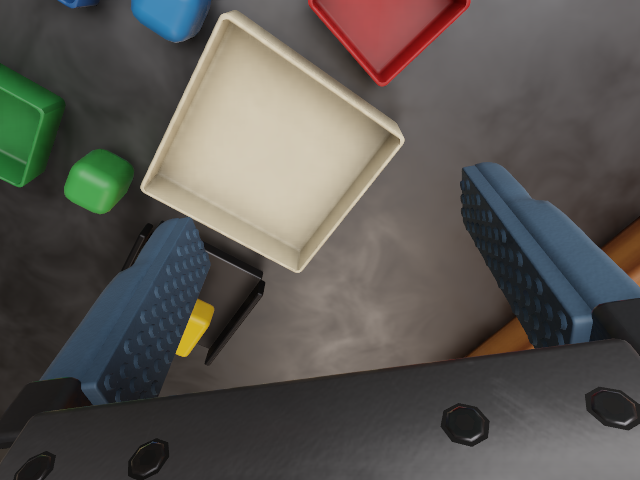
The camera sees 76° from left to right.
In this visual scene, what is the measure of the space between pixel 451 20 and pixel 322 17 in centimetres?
7.7

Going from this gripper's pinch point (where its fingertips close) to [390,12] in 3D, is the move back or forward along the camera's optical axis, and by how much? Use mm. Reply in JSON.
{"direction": "forward", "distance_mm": 146}

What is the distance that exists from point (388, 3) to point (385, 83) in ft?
0.168

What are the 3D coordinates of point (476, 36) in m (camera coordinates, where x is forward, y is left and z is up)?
(0.277, -0.105, 0.136)

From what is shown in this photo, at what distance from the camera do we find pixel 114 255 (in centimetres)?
37.6

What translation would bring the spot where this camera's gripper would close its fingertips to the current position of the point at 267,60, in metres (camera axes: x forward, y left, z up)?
(0.163, 0.038, 0.117)

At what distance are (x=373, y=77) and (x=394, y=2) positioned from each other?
5.0 cm

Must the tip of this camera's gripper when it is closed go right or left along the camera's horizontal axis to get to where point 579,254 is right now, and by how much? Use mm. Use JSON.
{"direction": "right", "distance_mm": 43}

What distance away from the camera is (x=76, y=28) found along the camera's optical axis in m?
0.277

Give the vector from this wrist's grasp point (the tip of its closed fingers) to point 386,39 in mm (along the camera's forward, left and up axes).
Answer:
(155, -42, 128)

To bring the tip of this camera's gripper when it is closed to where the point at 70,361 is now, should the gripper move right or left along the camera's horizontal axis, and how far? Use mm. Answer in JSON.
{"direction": "left", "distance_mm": 47}

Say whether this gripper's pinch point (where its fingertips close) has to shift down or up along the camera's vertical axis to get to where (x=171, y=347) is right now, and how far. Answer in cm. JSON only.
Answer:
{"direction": "down", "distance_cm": 3.1}

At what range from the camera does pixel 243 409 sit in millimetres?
50

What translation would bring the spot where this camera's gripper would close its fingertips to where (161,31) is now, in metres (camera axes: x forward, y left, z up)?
(0.117, 0.093, 0.114)

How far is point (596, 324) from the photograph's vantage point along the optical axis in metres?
0.060

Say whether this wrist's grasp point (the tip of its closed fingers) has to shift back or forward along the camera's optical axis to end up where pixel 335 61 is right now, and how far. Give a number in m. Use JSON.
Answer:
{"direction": "forward", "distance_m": 0.165}

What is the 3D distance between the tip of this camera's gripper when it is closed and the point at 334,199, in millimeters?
221

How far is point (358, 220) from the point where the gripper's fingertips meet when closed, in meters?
0.235

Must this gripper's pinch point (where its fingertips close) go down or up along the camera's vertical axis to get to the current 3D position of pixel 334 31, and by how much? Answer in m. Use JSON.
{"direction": "up", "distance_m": 0.120}

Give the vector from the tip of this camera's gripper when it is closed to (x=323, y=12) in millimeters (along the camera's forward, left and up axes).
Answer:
(145, 0, 140)
